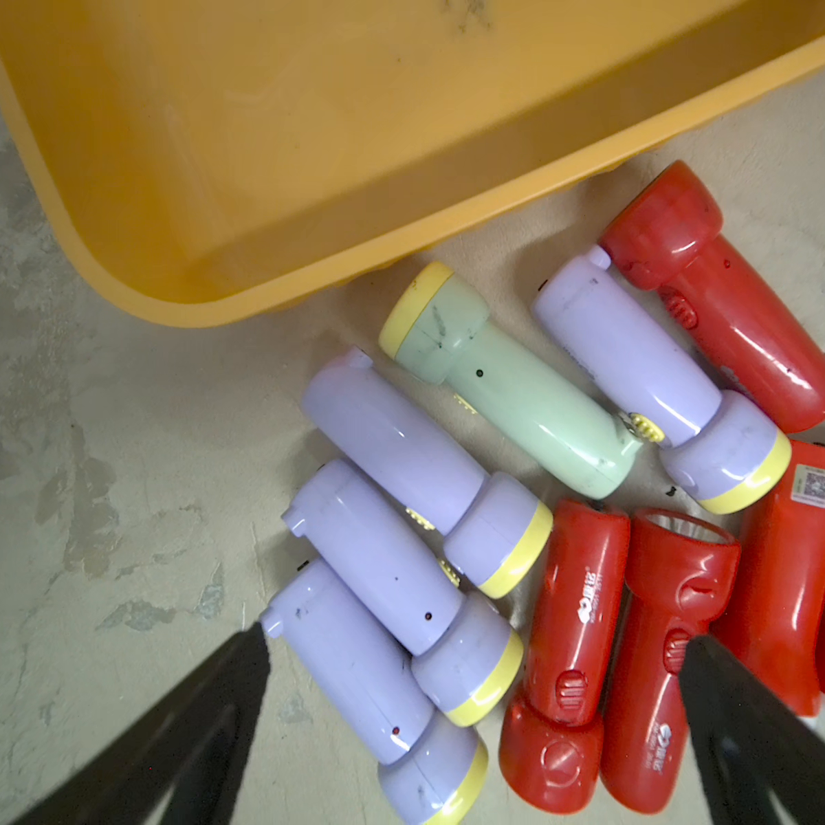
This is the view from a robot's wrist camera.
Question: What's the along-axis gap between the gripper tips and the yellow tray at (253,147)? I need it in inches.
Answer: 7.4 in

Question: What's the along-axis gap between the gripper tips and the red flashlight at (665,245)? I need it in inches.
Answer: 5.2 in

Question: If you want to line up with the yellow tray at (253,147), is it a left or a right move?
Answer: Left

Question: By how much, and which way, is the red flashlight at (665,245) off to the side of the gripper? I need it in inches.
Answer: Right: 3.0 in

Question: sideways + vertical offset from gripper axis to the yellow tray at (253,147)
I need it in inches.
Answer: Left: 4.3 in and up: 3.5 in

